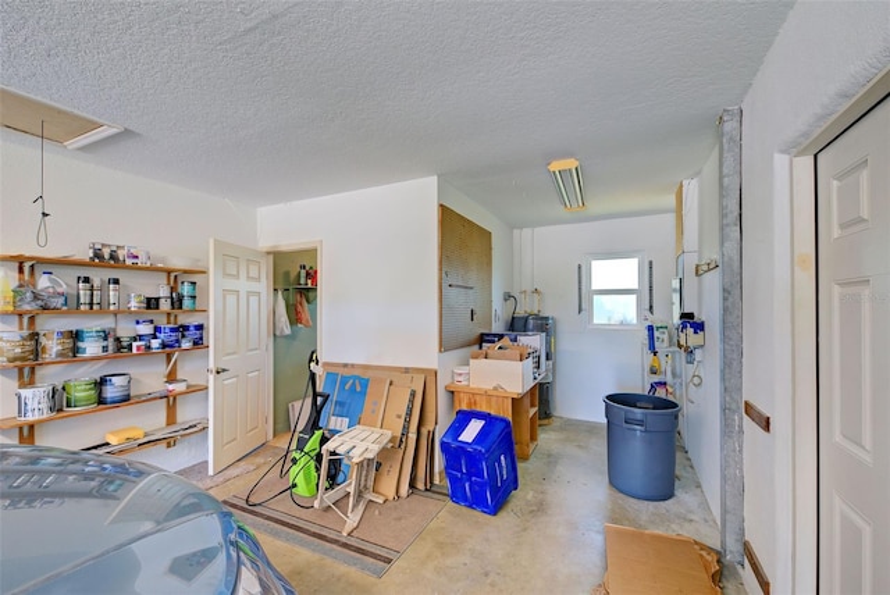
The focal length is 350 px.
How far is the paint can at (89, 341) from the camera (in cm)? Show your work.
Endpoints: (74, 341), (108, 341)
Physical size ~ 24.3 cm
Size in the image = 108 - 74 = 34 px
Depth = focal length * physical size / size in the image = 350 * 24.3 / 34 = 250.1 cm
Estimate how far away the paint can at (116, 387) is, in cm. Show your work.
Endpoints: (99, 388), (130, 388)
Physical size ~ 23.7 cm
Size in the image = 130 - 99 = 31 px
Depth = focal length * physical size / size in the image = 350 * 23.7 / 31 = 267.6 cm
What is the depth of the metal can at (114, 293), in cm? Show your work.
Endpoints: (113, 277), (113, 310)
Physical size ~ 24.9 cm
Size in the image = 310 - 277 = 33 px
Depth = focal length * physical size / size in the image = 350 * 24.9 / 33 = 264.1 cm
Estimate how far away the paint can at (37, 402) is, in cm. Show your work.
Endpoints: (16, 398), (58, 398)
Physical size ~ 27.4 cm
Size in the image = 58 - 16 = 42 px
Depth = focal length * physical size / size in the image = 350 * 27.4 / 42 = 228.3 cm
